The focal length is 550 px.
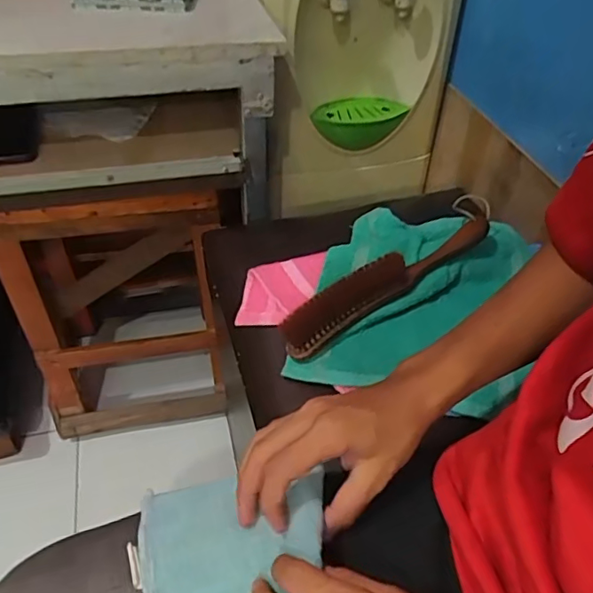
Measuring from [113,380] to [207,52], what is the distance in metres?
0.779

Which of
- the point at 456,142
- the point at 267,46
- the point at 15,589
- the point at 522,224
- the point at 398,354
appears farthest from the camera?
the point at 456,142

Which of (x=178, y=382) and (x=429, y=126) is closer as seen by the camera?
(x=429, y=126)

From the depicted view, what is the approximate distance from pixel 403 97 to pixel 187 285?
2.617ft

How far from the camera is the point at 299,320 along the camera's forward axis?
1.868 feet

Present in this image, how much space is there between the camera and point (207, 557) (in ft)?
1.178

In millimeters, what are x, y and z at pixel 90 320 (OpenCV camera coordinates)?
(-496, 59, 1335)

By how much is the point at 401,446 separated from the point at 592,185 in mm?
210

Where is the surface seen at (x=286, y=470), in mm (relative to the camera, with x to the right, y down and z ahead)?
(-6, 107, 336)

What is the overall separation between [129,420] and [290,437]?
854 millimetres

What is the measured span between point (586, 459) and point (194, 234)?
75.5 centimetres

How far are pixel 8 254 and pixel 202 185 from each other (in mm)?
321

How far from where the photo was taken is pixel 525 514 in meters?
0.290

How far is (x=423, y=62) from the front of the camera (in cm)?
89.8

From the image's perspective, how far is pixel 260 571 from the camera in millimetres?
350

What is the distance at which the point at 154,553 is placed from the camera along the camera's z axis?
14.60 inches

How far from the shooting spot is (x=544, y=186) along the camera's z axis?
782 mm

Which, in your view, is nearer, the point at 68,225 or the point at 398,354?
the point at 398,354

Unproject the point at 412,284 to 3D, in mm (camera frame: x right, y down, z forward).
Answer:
(124, -13, 588)

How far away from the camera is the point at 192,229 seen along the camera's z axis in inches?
35.93

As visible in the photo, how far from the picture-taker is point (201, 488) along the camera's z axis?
412 mm

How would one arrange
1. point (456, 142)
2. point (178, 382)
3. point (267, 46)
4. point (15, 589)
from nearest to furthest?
1. point (15, 589)
2. point (267, 46)
3. point (456, 142)
4. point (178, 382)

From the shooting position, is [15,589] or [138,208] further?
[138,208]
